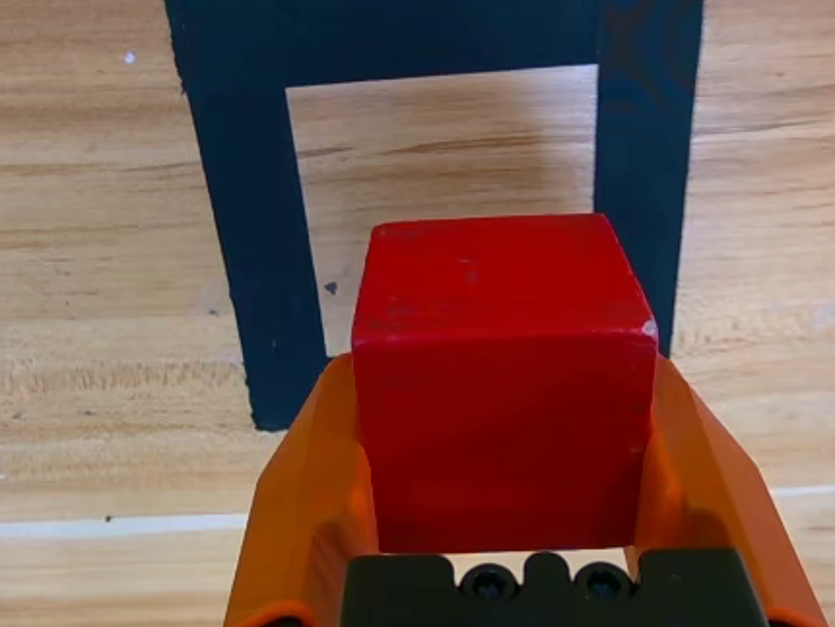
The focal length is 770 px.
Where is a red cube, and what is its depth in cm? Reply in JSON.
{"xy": [507, 329], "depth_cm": 9.9}
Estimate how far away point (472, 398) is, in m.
0.104
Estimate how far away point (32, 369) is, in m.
0.184
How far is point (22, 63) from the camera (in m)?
0.150
